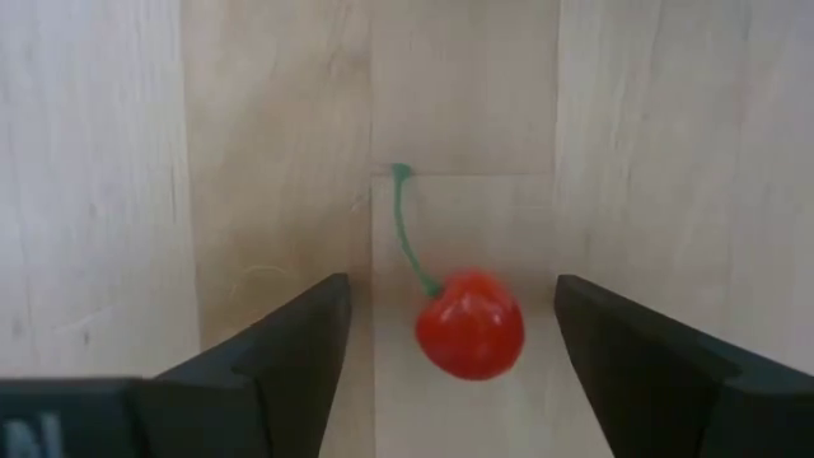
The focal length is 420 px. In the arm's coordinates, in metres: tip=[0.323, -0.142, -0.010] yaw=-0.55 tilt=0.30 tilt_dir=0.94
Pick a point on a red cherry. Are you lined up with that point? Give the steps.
Red cherry: pixel (469, 323)
Spot straight below the gripper: (446, 297)
Error right in the image ≈ 0.004 m
Error up in the image ≈ -0.002 m
Image right, in the arm's axes = (cos(yaw), sin(yaw)) = (cos(-0.55), sin(-0.55)) = (0.853, -0.523)
Image up, in the arm's axes = (-sin(yaw), cos(yaw)) = (0.523, 0.853)
Move = error right × image right + error up × image up = 0.004 × (0.853, -0.523) + (-0.002) × (0.523, 0.853) = (0.002, -0.004) m
Target = tip + move = (0.323, -0.142) + (0.002, -0.004) = (0.325, -0.146) m
Length of the move = √(0.002² + (-0.004)²) = 0.004 m
Lined up (within 0.02 m)? 0.004 < 0.02, so yes
